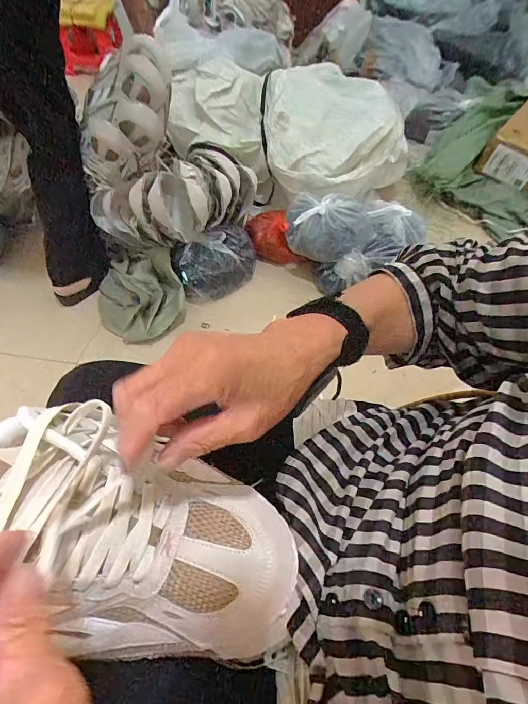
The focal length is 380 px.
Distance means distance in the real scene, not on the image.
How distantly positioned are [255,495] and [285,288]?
915 millimetres

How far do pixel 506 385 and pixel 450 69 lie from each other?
143.4 centimetres

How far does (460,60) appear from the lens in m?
1.227

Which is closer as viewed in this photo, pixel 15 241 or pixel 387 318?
pixel 387 318

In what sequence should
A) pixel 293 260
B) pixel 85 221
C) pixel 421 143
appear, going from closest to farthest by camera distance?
pixel 85 221 → pixel 293 260 → pixel 421 143

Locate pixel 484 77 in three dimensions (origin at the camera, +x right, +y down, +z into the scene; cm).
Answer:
(77.1, -95.9, 131.0)

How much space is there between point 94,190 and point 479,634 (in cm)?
108.4

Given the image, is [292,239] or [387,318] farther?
[292,239]

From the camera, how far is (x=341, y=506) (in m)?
0.299

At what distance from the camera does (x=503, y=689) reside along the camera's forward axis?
5.78 inches

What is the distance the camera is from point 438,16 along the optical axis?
1.037 m

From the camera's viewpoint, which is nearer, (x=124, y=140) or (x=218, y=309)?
(x=124, y=140)

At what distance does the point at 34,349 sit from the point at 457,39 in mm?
1532

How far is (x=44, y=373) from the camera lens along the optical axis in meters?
0.912

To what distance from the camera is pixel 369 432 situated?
1.148ft

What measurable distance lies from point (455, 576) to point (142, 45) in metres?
1.088

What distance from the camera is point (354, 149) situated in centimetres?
103.8

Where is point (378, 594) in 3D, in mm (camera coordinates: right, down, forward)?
(70, 148, 229)

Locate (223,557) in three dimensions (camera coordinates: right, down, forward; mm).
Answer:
(-25, 126, 231)

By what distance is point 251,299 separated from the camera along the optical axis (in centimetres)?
110.0

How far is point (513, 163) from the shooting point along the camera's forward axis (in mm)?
1228

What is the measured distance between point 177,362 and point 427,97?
142.4 centimetres

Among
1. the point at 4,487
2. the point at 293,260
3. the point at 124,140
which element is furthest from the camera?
the point at 293,260
